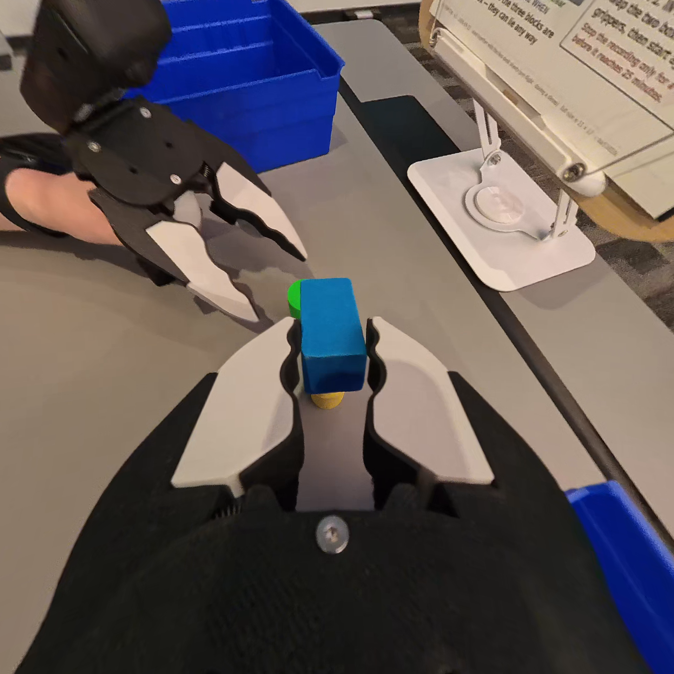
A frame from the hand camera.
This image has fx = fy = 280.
| depth at point 361,396 (m) | 0.26 |
| lens-to-blue block at 331,330 distance (m) | 0.14 |
| point 608,663 depth from viewpoint (m) | 0.04 |
| point 192,212 depth from viewpoint (m) | 0.22 |
| direct distance the blue bin at 251,84–the blue block at 331,330 (m) | 0.30 |
| the blue bin at 251,84 observed depth (m) | 0.28 |
| viewer distance to point 420,621 (m) | 0.04 |
| point 78,231 camera depth (m) | 0.22 |
